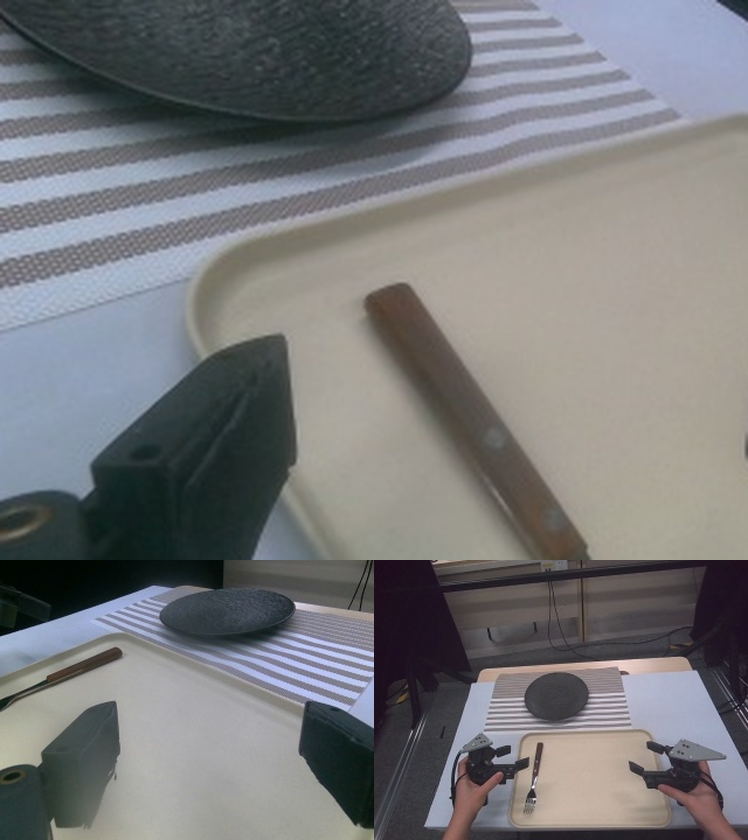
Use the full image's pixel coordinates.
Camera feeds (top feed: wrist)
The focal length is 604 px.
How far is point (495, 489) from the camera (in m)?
0.171
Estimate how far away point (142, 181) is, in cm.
21.1
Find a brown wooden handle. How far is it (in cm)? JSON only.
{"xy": [463, 420], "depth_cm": 17.6}
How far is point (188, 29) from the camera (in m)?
0.270
